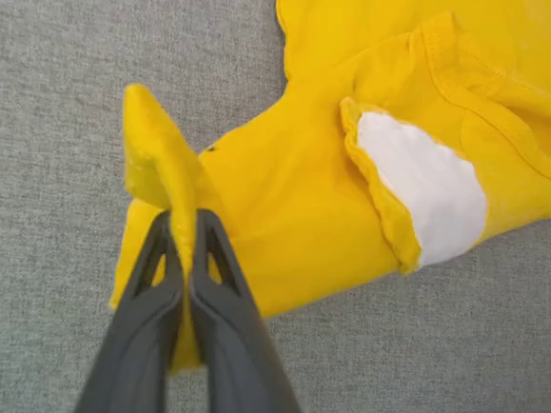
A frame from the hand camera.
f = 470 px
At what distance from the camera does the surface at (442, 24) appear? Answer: 22.7cm
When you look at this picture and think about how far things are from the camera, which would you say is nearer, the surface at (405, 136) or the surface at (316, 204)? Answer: the surface at (316, 204)
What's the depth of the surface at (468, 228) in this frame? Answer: 18.9cm
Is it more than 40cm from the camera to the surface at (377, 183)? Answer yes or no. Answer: no
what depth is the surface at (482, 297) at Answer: 23.2cm
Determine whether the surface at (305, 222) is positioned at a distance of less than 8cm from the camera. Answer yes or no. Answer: no
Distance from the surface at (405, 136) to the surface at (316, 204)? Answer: 5.4cm
